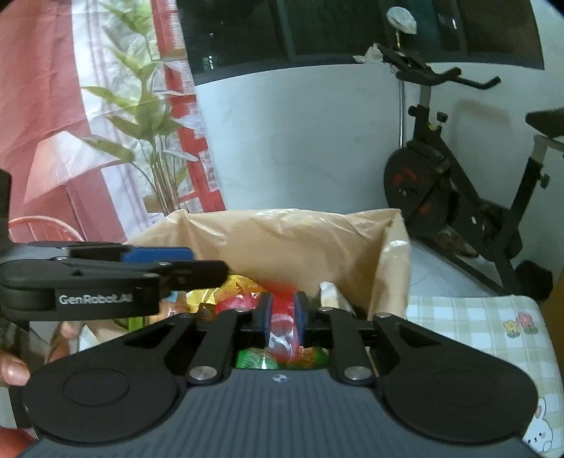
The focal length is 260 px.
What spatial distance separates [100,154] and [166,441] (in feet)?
2.254

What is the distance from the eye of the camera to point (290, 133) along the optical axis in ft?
3.914

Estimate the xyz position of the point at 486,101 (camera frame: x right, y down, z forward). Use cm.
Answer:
(94.9, -60.2, 80.9)

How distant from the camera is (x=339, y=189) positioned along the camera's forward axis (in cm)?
140.5

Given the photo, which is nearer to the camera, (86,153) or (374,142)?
(86,153)

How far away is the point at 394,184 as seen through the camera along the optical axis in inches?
51.64

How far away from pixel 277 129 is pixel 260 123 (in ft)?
0.289

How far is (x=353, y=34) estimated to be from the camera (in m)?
1.202

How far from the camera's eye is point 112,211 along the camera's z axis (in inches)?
22.66

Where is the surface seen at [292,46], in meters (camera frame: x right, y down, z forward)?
(0.068, -0.985, 1.133)

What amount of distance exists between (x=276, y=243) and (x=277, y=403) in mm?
249

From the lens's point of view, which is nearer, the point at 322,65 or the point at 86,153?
the point at 86,153

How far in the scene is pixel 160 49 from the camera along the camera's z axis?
0.588 metres

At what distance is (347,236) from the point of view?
0.249 meters

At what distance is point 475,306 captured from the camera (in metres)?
0.349

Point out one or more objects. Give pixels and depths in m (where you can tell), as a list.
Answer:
- bag-lined box (289,233): 0.280 m
- desk (469,317): 0.334 m
- red packet (282,338)
- potted plant (152,116): 0.629 m

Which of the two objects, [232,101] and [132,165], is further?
[232,101]

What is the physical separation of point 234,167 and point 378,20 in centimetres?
135.6
